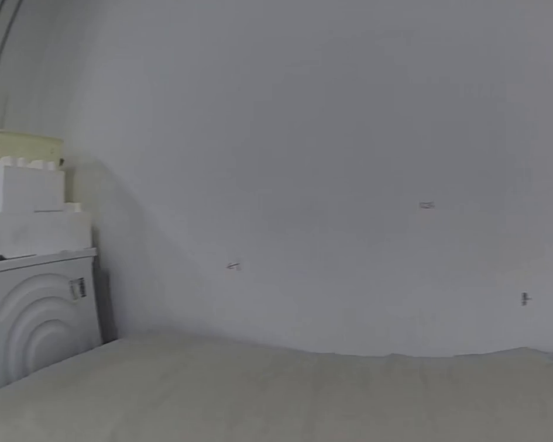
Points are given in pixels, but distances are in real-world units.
measured distance point 97,294 to point 463,341	148.9 centimeters
viewer distance to point 525,319	80.7 centimeters
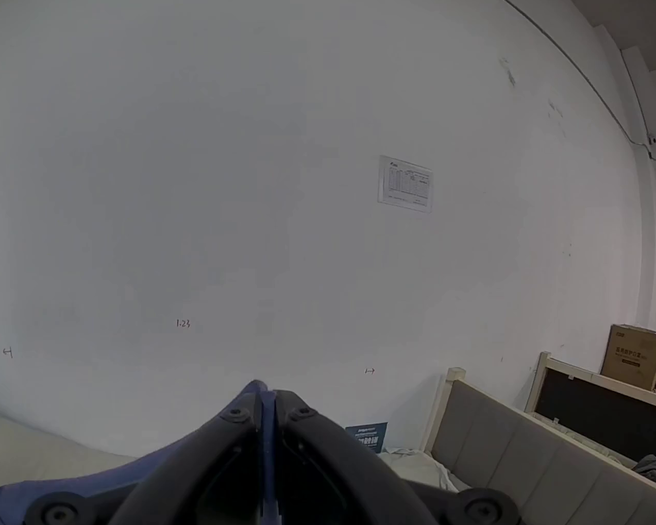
measured distance point 263,95 to point 468,211	85.3 centimeters
viewer distance to point 49,66	51.3 centimeters
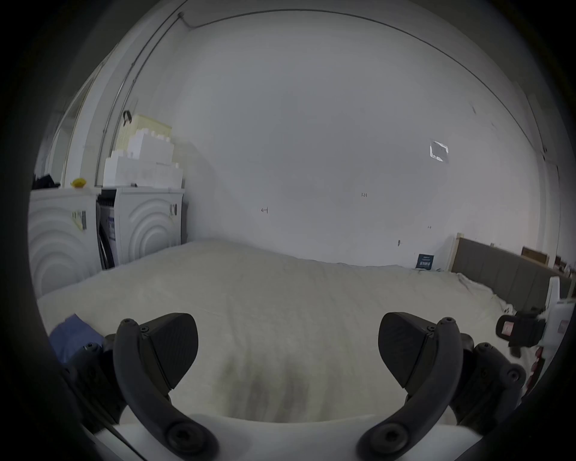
measured distance point 214,146 to point 430,154	165.9 centimeters
viewer distance to point 430,154	93.1 centimeters
